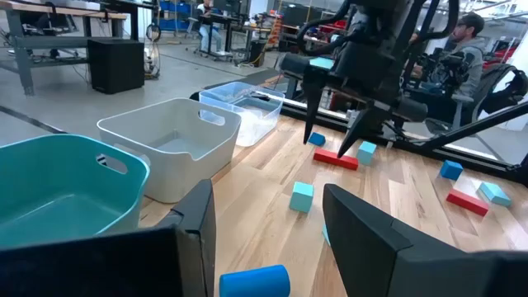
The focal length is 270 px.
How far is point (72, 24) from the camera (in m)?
3.210
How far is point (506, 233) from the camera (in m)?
0.425
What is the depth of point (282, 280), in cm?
24.3
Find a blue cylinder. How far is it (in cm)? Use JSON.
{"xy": [262, 281], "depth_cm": 23.8}
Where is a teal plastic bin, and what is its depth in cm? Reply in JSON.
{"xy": [70, 198], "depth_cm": 31.6}
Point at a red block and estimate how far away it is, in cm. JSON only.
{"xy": [323, 156], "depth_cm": 53.8}
